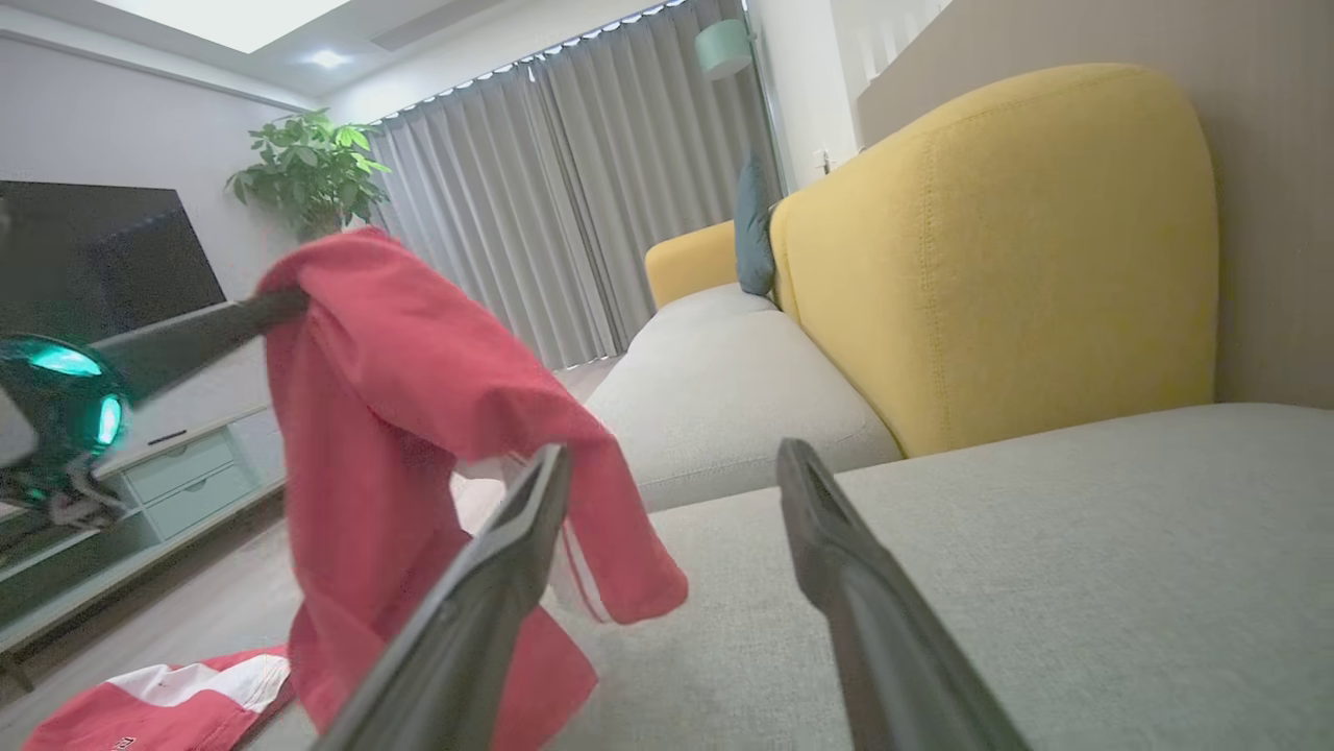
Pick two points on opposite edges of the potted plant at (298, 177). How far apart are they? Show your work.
Real size ~ 75.9 cm
Endpoints: (238, 198), (367, 155)
Size in the image = sqrt((367 - 238)**2 + (198 - 155)**2) = 136 px
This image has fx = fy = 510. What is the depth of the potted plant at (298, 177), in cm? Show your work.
Depth = focal length * real size / size in the image = 510 * 75.9 / 136 = 284.6 cm
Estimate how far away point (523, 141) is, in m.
3.616
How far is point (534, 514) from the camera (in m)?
0.089
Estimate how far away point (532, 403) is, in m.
0.202
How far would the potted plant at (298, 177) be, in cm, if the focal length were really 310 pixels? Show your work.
Depth = focal length * real size / size in the image = 310 * 75.9 / 136 = 173.0 cm
